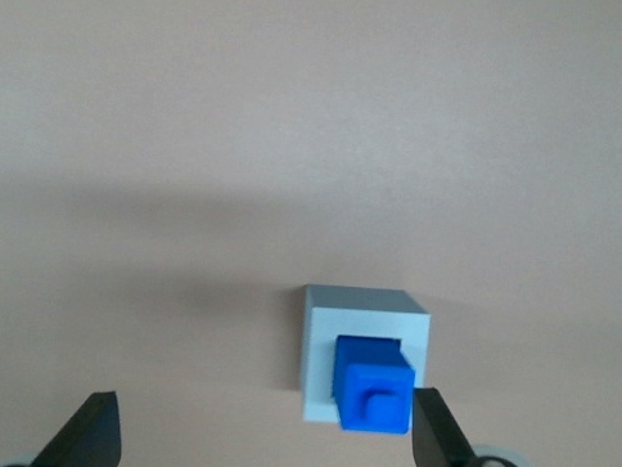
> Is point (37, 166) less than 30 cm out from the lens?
No
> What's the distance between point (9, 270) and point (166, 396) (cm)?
About 18.1 cm
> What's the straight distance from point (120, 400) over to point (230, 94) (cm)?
About 29.7 cm
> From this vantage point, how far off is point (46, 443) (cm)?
About 45.5 cm
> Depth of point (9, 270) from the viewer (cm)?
About 43.5 cm
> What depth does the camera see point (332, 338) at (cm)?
About 38.1 cm
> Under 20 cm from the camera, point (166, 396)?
No
